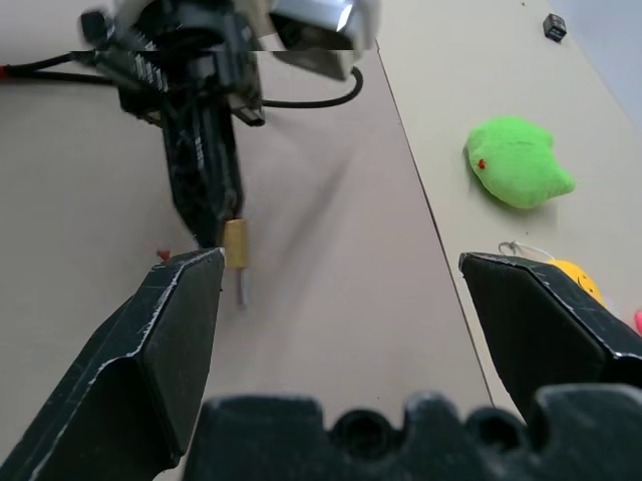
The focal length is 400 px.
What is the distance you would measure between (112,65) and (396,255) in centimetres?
21.8

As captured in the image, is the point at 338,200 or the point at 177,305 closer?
the point at 177,305

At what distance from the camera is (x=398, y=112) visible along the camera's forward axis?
0.384 metres

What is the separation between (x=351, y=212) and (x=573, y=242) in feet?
0.700

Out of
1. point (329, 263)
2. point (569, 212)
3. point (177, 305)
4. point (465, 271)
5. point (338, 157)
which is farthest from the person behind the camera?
point (569, 212)

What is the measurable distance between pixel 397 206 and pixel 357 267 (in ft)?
0.232

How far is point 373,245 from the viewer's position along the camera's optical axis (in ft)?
0.983

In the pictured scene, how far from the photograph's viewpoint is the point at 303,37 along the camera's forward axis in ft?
0.572

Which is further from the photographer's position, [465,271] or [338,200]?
[338,200]

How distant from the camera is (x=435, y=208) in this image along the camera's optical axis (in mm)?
331

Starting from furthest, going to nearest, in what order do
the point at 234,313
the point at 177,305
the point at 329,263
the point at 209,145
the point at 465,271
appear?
the point at 329,263
the point at 234,313
the point at 209,145
the point at 465,271
the point at 177,305

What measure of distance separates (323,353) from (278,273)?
59 mm

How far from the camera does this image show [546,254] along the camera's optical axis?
339 millimetres

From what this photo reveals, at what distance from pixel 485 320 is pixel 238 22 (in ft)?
0.491

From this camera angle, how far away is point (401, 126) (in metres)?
0.374

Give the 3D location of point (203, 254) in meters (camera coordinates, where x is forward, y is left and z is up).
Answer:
(0.091, 0.026, -0.003)

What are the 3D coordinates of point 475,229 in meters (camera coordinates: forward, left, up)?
(0.332, -0.132, 0.008)

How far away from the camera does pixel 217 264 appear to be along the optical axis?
102mm

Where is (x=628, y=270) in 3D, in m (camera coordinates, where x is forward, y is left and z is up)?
(0.361, -0.284, -0.028)

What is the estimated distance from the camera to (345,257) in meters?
0.287

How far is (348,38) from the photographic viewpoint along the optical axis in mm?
164

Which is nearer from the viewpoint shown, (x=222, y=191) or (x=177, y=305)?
(x=177, y=305)

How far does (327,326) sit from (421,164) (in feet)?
0.587
